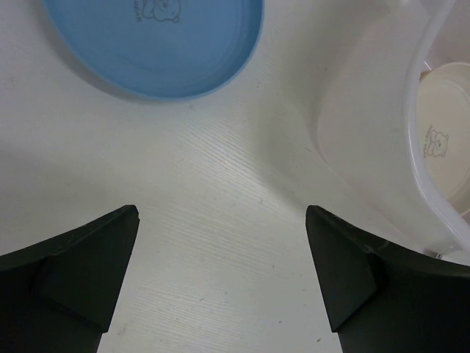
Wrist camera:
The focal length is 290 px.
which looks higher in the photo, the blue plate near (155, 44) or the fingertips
The blue plate near (155, 44).
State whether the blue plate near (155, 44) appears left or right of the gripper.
Left.
